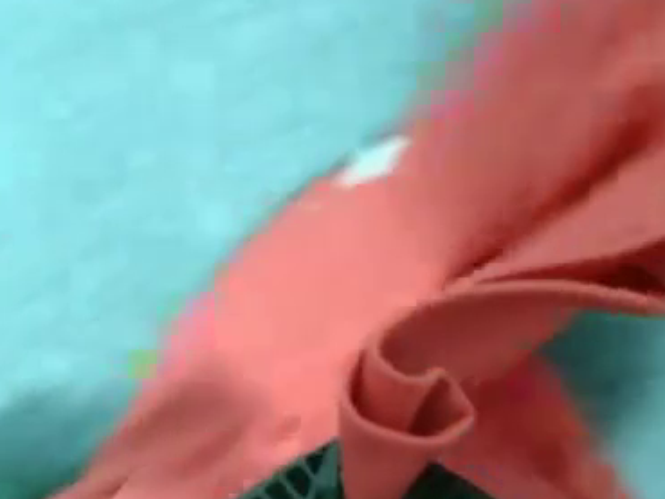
more remote of the spot at pixel (179, 435) and the spot at pixel (213, 38) ... The spot at pixel (213, 38)
depth to the spot at pixel (136, 137) ... 12.3 inches
depth to the spot at pixel (325, 285) ... 10.1 inches
which nearer the spot at pixel (235, 469) vs the spot at pixel (211, 54) ... The spot at pixel (235, 469)
depth of the spot at pixel (492, 184) ... 9.5 inches
true distance the spot at pixel (235, 469) to the spot at pixel (211, 54) ... 5.8 inches
the spot at pixel (179, 435) / the spot at pixel (325, 285) distance ... 2.6 inches
d(the spot at pixel (213, 38), the spot at pixel (136, 137)) ... 1.8 inches
